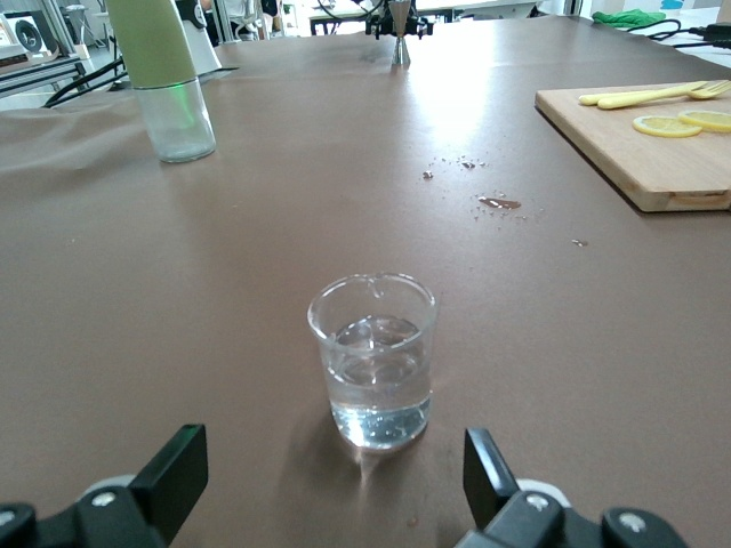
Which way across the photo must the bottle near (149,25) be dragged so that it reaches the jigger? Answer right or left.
right

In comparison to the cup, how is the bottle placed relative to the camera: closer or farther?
farther

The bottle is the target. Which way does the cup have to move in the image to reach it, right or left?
left

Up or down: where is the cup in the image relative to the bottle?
down

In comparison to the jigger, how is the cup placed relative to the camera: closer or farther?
closer

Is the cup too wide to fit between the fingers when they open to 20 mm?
yep

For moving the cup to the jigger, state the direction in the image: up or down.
up

